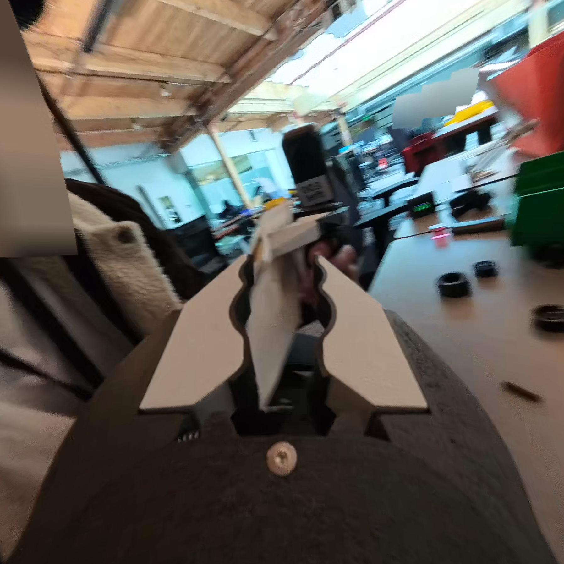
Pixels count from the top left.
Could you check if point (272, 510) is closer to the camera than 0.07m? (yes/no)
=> Yes
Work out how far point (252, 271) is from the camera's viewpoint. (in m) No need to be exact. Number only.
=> 0.13
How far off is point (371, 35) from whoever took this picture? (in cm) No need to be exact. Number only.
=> 471
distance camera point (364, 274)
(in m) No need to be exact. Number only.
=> 1.04
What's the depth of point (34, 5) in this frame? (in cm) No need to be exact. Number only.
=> 98
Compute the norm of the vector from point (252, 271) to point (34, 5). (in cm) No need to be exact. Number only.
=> 161
